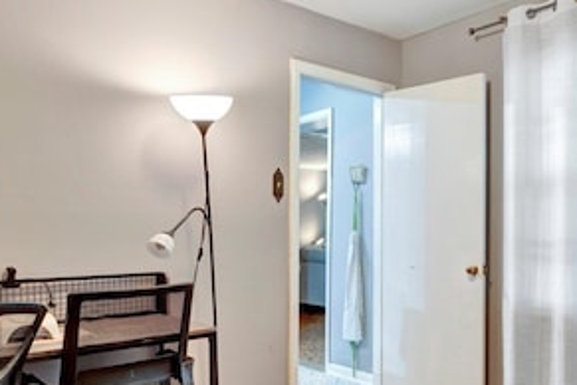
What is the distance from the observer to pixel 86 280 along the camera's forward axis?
2.61 metres

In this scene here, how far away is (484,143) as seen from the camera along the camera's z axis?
324 centimetres

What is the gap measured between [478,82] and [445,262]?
1.10 metres

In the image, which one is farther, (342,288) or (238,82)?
(342,288)

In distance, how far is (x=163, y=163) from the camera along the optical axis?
9.54 ft

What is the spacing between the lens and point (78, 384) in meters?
1.93

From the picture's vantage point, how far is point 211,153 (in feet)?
10.0

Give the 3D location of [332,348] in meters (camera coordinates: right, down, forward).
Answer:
(0.38, 1.31, 4.53)

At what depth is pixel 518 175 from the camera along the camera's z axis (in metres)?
2.97

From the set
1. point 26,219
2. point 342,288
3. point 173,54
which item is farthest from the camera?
point 342,288

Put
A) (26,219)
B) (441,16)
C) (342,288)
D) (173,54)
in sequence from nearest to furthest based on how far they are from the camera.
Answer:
(26,219) < (173,54) < (441,16) < (342,288)

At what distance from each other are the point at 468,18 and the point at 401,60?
0.61 metres

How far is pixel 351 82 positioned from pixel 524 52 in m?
1.08

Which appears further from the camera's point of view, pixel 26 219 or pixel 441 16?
pixel 441 16

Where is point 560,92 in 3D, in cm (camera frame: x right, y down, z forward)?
(142, -52, 282)

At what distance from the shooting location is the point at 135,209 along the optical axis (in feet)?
9.20

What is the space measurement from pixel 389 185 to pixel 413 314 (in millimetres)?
883

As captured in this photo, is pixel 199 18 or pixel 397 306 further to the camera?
pixel 397 306

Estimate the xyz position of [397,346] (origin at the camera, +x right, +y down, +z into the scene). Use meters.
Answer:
(0.75, 1.04, 3.62)

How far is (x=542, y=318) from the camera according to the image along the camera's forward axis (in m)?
2.82

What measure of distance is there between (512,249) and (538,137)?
617 mm

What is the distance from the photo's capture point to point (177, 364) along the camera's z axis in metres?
2.12

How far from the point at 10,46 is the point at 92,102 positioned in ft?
1.21
